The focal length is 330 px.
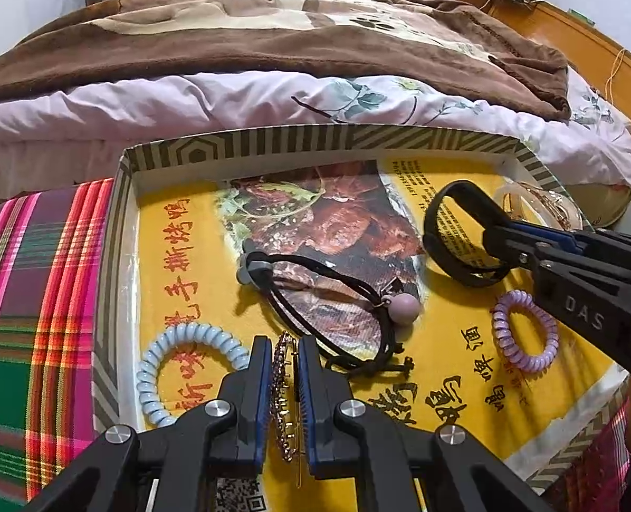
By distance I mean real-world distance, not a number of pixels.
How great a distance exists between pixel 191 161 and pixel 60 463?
0.186 metres

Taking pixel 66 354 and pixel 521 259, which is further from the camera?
pixel 521 259

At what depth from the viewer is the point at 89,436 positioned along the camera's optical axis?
10.2cm

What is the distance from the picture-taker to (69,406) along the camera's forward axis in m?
0.107

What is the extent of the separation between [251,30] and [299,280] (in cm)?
63.7

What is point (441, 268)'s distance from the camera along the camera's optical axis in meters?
0.172

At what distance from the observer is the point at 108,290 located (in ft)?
0.392

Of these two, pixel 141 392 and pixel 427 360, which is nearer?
pixel 141 392

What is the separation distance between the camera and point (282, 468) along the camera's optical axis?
0.110m

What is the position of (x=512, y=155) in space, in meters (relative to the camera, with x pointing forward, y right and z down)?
(0.258, 0.189, -0.095)

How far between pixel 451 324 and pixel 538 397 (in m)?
0.074

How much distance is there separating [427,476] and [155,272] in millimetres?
152

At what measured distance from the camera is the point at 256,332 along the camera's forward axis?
143 millimetres

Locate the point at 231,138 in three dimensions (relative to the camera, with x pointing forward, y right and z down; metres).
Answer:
(0.185, -0.051, -0.072)

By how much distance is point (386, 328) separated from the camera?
149 mm

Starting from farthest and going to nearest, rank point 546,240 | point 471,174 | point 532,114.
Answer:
point 532,114 > point 471,174 > point 546,240

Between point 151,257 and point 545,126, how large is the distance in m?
0.776

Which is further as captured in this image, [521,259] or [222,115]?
[222,115]

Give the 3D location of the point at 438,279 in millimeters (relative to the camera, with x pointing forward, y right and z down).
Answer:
(176, 70, 13)

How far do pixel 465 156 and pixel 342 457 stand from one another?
26.0cm

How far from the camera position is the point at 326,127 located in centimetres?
20.0

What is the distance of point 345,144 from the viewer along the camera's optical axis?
0.702ft

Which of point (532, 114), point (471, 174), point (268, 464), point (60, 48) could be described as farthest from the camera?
point (532, 114)
